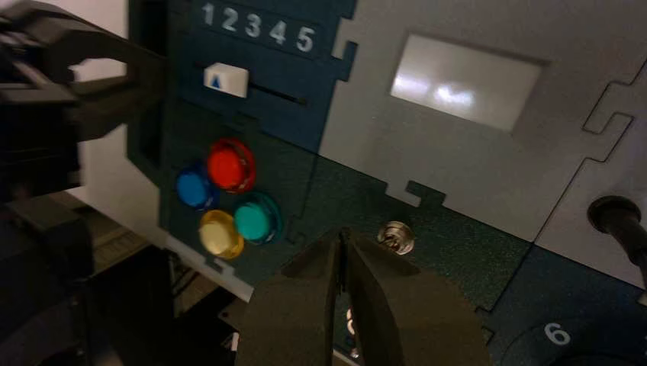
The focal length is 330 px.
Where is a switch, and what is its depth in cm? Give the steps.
Pixel: (225, 76)
Edges: (204, 73), (247, 84)
Apparent size = sqrt((247 - 204)**2 + (84 - 73)**2) = 44 px
Actual size ~ 2.2 cm
Distance from the camera = focal length * actual size / apparent size = 330 * 2.2 / 44 = 16.5 cm
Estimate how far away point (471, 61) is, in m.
0.13
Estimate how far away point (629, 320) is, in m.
0.12
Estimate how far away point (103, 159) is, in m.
0.38
